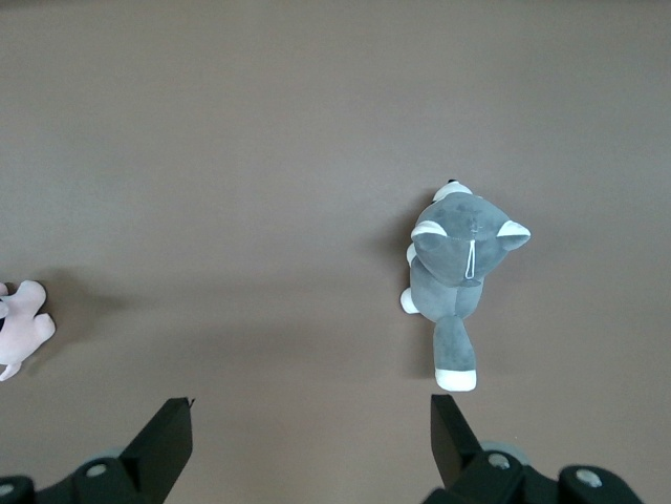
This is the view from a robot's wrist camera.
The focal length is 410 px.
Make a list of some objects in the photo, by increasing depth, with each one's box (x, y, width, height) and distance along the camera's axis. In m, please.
gray plush toy: [401, 181, 130, 211]; 0.469 m
pink plush toy: [0, 280, 56, 101]; 0.578 m

